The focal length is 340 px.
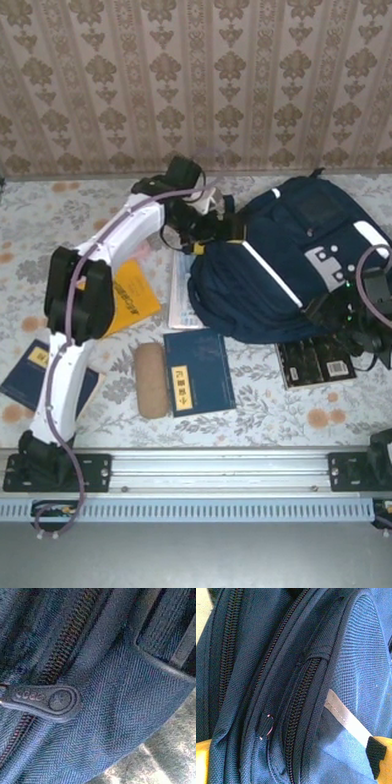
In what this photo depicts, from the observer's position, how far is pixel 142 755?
181 millimetres

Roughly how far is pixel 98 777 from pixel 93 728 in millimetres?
64

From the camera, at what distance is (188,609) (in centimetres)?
11.3

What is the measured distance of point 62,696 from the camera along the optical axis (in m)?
0.118

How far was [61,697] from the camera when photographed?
118 mm

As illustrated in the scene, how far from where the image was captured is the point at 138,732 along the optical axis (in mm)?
140

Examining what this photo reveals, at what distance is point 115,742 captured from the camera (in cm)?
14.2

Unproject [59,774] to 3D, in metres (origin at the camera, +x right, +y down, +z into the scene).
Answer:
(-0.017, 0.038, 0.152)

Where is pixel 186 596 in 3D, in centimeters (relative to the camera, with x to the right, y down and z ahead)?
(2.9, -2.9, 11.1)

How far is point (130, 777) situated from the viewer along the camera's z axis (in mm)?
187

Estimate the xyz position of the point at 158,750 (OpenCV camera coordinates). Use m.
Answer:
(0.030, 0.032, 0.177)

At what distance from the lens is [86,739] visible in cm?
14.2

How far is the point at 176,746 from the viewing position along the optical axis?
6.77 inches
